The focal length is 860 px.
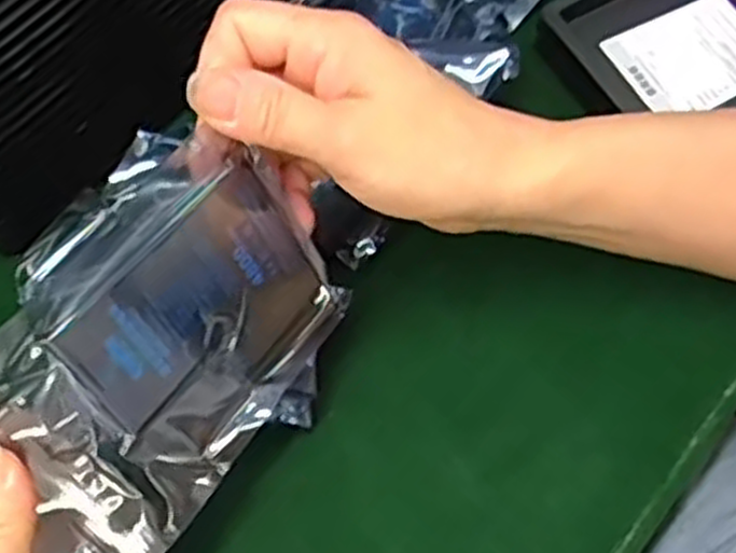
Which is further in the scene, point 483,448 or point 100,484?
point 483,448

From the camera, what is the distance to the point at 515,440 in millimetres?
332

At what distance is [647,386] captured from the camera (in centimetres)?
32.9

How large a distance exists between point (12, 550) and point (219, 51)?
0.165m

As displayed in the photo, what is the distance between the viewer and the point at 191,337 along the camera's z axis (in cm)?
29.0

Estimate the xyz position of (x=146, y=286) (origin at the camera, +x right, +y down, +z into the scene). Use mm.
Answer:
(-69, 3, 278)

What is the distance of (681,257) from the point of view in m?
0.319

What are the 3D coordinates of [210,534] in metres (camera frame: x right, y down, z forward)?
(-0.059, 0.098, 0.328)

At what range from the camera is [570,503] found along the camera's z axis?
31.7 centimetres

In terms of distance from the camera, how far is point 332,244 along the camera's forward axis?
14.75 inches

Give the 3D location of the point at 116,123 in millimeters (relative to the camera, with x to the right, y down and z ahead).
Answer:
(-108, -66, 391)

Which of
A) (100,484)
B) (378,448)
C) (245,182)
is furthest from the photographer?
(378,448)

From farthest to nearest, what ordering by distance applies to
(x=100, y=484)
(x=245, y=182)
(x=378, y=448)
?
1. (x=378, y=448)
2. (x=245, y=182)
3. (x=100, y=484)

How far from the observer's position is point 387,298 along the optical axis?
14.38 inches

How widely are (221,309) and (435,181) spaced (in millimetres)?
84

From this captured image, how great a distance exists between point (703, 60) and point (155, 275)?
0.873ft

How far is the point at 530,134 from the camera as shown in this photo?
296 mm

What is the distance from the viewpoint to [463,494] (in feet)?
1.067

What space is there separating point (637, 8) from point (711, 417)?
19.8cm

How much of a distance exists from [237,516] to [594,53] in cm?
25.4

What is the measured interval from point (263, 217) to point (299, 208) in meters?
0.020

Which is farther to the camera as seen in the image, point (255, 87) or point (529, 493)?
point (529, 493)
